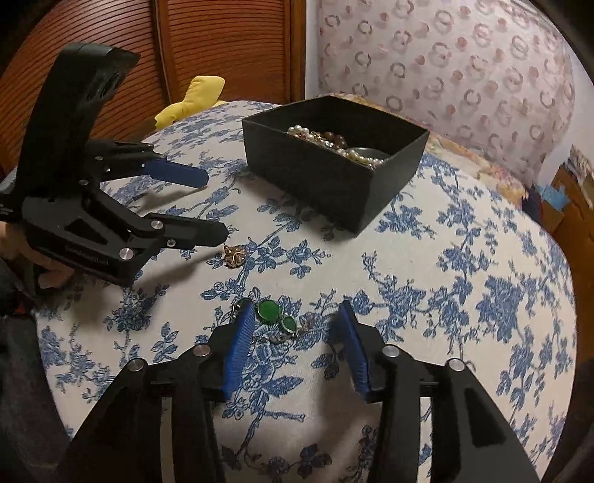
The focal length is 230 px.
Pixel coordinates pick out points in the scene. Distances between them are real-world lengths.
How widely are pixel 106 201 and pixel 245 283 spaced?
0.326 ft

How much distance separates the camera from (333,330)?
0.122 metres

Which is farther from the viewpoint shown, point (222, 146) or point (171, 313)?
point (222, 146)

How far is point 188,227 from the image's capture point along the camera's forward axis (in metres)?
0.123

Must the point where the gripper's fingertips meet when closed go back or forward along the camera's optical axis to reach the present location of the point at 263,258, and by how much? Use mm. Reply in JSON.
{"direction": "forward", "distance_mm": 24}

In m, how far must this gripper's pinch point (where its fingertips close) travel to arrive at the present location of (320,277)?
0.029

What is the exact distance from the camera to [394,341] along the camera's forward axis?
0.382 feet

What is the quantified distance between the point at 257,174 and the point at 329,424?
0.682 ft

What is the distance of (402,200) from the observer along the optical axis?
0.191 m

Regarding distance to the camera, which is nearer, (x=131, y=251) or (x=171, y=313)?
(x=131, y=251)

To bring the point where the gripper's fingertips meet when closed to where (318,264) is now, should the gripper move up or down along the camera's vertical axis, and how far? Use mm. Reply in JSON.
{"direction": "up", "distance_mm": 28}

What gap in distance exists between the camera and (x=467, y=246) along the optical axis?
15.9cm

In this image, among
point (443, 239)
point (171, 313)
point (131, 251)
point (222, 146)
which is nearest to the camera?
point (131, 251)

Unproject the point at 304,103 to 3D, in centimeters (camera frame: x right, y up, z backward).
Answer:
(1.0, 15.8, -21.0)

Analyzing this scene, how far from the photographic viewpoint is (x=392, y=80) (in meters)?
1.404

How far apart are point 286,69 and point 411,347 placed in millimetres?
1400

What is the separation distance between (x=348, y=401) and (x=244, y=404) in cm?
5.4

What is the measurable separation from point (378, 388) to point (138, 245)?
119mm

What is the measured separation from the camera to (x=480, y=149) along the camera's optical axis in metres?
1.293

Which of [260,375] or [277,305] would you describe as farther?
[277,305]

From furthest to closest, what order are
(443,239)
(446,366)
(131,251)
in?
(443,239) → (131,251) → (446,366)

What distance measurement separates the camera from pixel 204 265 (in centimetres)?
15.0

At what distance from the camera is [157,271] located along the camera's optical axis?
0.147m

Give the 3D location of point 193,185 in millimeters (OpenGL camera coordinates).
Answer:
(-94, 60, -190)

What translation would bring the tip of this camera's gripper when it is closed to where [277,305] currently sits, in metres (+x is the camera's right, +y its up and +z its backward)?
(-0.011, 0.005, 0.000)

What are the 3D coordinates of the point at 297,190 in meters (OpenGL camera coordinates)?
(0.001, 0.049, -0.182)

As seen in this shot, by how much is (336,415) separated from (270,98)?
52.71 inches
